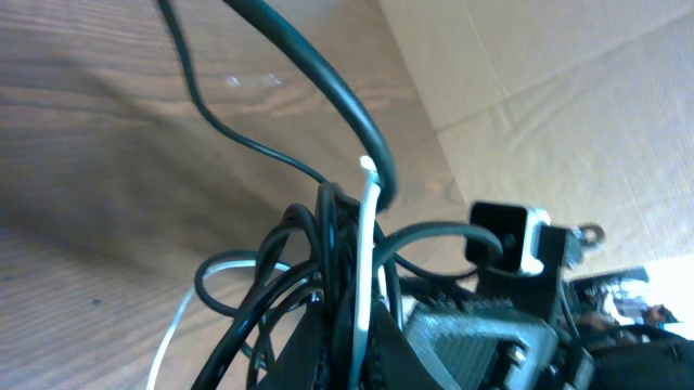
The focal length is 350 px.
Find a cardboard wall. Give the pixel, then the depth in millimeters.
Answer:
(565,98), 670 millimeters

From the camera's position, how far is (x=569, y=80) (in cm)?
65.9

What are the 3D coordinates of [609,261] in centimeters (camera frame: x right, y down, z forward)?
(51.5, 13.1, 69.1)

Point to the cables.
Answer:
(270, 287)

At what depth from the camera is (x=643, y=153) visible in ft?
2.052

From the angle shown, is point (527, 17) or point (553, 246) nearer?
point (553, 246)

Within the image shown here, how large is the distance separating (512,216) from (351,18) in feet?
1.975

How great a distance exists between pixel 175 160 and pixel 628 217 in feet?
2.523

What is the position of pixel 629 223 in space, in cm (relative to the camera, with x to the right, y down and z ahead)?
(53.0, 5.3, 66.0)

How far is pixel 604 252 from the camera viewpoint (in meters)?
0.693

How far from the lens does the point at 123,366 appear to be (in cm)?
23.0

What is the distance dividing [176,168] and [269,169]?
0.104 meters

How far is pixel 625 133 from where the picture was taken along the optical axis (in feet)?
2.079

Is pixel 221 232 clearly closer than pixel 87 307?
No

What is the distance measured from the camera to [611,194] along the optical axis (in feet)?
2.183

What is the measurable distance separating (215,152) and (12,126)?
143 mm

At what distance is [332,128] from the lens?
50.6 centimetres

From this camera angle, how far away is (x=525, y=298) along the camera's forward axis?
19.4 centimetres

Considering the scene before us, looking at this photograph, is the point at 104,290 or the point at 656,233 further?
the point at 656,233
